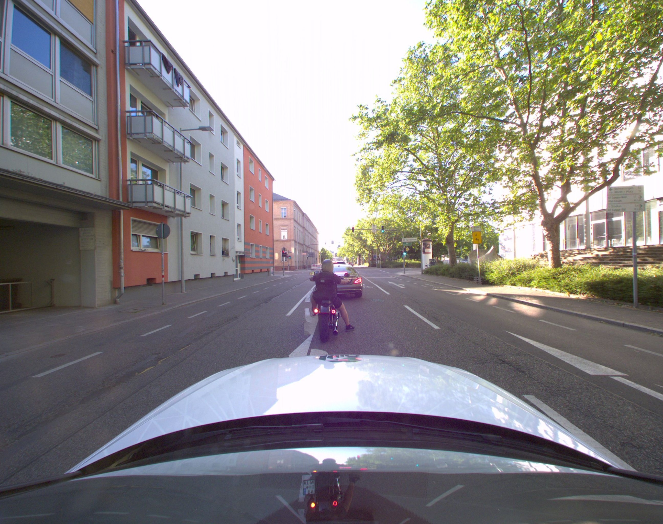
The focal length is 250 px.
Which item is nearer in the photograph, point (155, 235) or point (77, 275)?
point (77, 275)

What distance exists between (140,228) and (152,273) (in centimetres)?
204

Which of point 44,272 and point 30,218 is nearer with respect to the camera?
point 30,218

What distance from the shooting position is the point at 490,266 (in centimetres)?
1478

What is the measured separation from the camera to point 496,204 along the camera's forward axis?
57.7 ft

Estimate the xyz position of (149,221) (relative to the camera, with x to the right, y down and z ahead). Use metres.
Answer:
(-8.43, -1.73, 11.22)

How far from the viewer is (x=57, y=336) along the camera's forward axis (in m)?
5.82

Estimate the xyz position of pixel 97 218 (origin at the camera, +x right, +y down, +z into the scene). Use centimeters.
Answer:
(-861, -151, 895)

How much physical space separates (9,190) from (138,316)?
4.48 m

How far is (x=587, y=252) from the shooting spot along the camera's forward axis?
17065mm

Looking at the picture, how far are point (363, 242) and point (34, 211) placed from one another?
6448cm

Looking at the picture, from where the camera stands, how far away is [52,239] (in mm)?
9072

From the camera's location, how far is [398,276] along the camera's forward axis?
86.5 ft

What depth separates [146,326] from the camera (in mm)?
6605

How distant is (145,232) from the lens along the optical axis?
445 inches

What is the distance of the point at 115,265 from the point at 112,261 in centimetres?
14

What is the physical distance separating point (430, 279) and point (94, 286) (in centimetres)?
1955

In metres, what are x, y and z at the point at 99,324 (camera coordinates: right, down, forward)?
(-6.57, 1.75, 6.87)

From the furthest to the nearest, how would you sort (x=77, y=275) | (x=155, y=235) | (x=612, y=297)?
(x=155, y=235), (x=77, y=275), (x=612, y=297)

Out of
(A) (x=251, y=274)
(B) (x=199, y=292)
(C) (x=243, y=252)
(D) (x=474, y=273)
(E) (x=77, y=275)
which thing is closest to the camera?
(E) (x=77, y=275)

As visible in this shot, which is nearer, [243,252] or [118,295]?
[118,295]

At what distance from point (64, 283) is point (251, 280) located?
13443 mm

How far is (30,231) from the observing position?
9.08 metres
